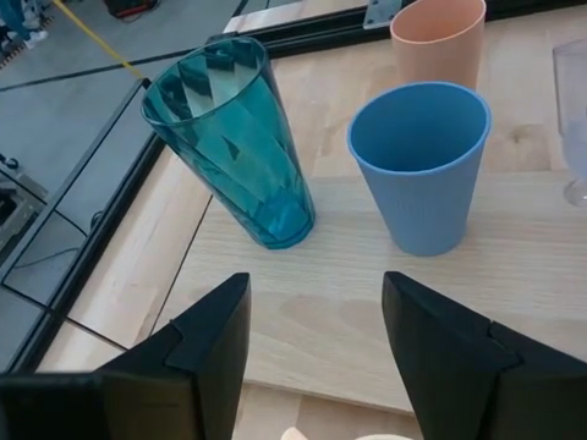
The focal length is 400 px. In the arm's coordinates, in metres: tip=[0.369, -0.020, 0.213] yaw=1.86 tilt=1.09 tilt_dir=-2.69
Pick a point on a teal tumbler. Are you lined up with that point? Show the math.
Teal tumbler: at (252, 176)
Going straight down, the gripper lands at: (387, 439)
Offset right in the image ≈ -0.057 m
Offset up in the image ≈ 0.148 m
Image right, in the arm's axes = (cos(yaw), sin(yaw)) = (cos(1.86), sin(1.86)) = (-0.285, 0.958)
Image up, in the arm's axes = (-sin(yaw), cos(yaw)) = (-0.958, -0.285)
Move = offset right * image right + offset up * image up = -0.057 * (-0.285, 0.958) + 0.148 * (-0.958, -0.285) = (-0.126, -0.097) m
Goal = tip + move = (0.369, -0.020) + (-0.126, -0.097) = (0.243, -0.117) m
Length of the move = sqrt((-0.126)^2 + (-0.097)^2) = 0.159 m
Lined up (within 0.02 m)? 0.159 >= 0.02, so no
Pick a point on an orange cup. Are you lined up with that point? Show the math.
Orange cup: at (438, 26)
Going straight down, the gripper lands at: (387, 439)
Offset right in the image ≈ 0.112 m
Offset up in the image ≈ 0.330 m
Image right, in the arm's axes = (cos(yaw), sin(yaw)) = (cos(1.86), sin(1.86)) = (-0.285, 0.958)
Image up, in the arm's axes = (-sin(yaw), cos(yaw)) = (-0.958, -0.285)
Move = offset right * image right + offset up * image up = 0.112 * (-0.285, 0.958) + 0.330 * (-0.958, -0.285) = (-0.348, 0.013) m
Goal = tip + move = (0.369, -0.020) + (-0.348, 0.013) = (0.021, -0.007) m
Length of the move = sqrt((-0.348)^2 + 0.013^2) = 0.348 m
Lined up (within 0.02 m)? 0.348 >= 0.02, so no
